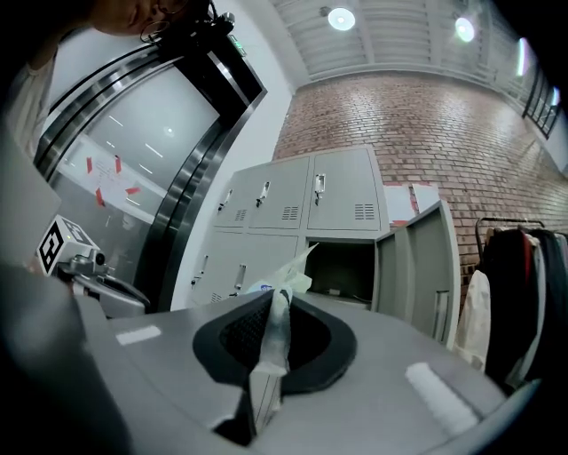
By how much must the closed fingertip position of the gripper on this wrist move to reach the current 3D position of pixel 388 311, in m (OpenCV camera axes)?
(0.275, 0.168, 0.151)

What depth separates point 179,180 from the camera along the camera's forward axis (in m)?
0.762

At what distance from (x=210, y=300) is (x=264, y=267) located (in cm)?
34.0

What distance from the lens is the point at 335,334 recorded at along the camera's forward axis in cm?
4.6

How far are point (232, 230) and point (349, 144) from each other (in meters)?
1.286

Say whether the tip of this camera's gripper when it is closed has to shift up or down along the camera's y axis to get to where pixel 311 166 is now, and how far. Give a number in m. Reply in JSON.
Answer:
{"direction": "up", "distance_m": 0.346}

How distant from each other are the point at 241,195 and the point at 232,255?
358mm

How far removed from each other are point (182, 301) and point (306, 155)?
1071mm

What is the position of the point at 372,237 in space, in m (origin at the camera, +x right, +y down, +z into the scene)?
(0.292, 0.041, 0.396)

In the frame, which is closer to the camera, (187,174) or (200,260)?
(200,260)

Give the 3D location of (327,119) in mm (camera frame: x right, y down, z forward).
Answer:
(545, -1337, 1393)

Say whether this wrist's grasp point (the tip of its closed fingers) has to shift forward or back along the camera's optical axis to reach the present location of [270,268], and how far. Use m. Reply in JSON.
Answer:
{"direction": "forward", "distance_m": 0.397}

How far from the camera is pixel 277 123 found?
157.7cm

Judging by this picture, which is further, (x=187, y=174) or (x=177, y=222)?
(x=187, y=174)

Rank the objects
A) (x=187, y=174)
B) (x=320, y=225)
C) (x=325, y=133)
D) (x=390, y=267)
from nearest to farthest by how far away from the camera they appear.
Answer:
(x=390, y=267) < (x=320, y=225) < (x=187, y=174) < (x=325, y=133)

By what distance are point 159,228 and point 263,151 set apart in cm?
116.4

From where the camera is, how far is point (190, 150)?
32.26 inches

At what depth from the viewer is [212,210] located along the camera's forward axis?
0.804 m

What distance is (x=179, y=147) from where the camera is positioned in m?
0.746

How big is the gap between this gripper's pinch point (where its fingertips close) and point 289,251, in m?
0.398

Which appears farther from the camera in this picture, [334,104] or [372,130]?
[334,104]

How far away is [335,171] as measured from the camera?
0.560m

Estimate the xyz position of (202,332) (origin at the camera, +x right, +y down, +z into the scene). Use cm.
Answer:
(-3.3, 4.4, 4.1)

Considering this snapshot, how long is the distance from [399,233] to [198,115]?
148.1 centimetres

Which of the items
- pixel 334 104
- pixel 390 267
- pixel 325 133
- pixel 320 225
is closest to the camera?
pixel 390 267

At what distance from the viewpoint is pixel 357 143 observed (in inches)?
42.25

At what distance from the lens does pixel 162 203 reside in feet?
2.202
